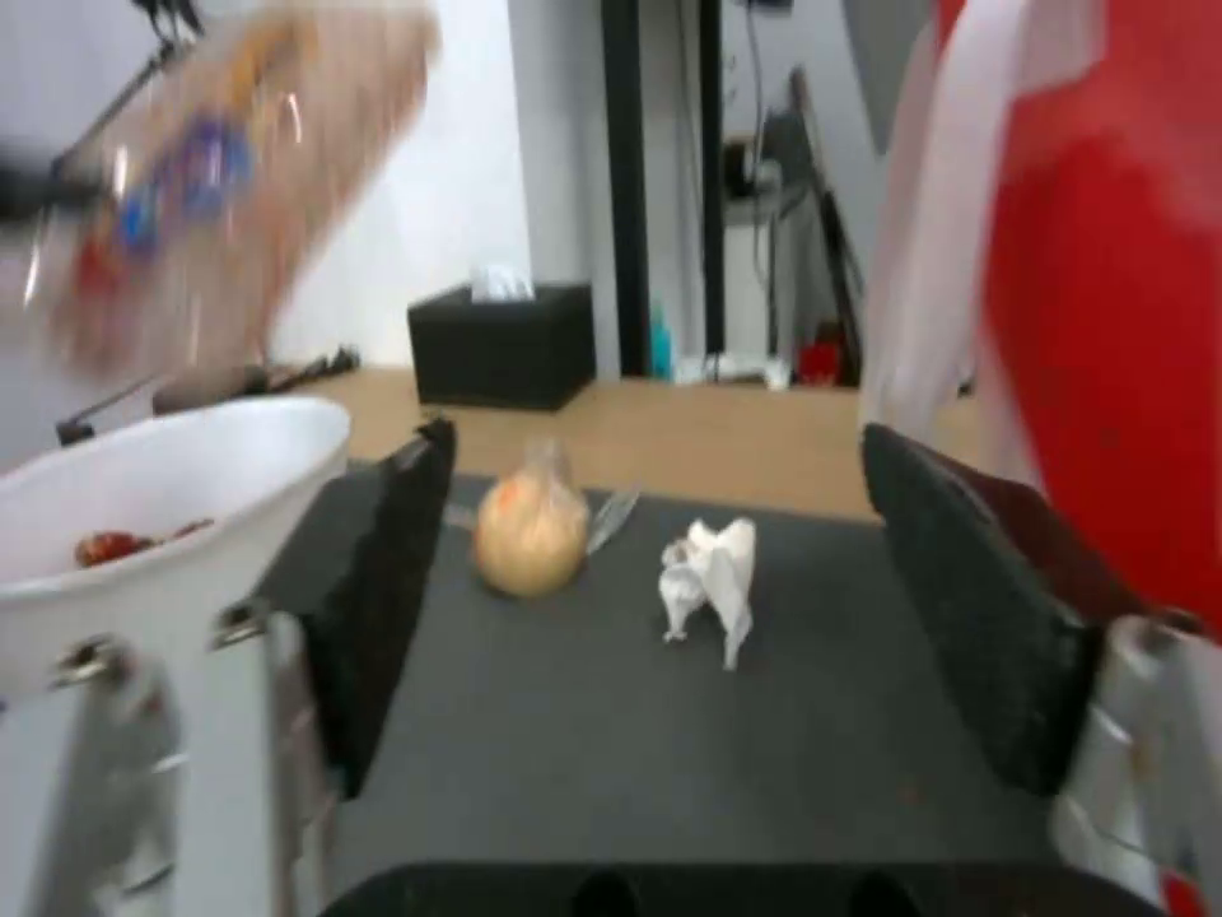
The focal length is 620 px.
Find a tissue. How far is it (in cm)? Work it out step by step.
Position in the image: (709, 578)
Opposite edges: (658, 590), (748, 594)
Apparent size = sqrt((748 - 658)^2 + (594 - 590)^2) = 90 px
Real size: about 5.5 cm
Distance = focal length * real size / apparent size = 620 * 5.5 / 90 = 37.9 cm
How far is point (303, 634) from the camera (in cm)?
7.7
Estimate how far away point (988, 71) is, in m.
0.16
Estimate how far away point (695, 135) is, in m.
1.38
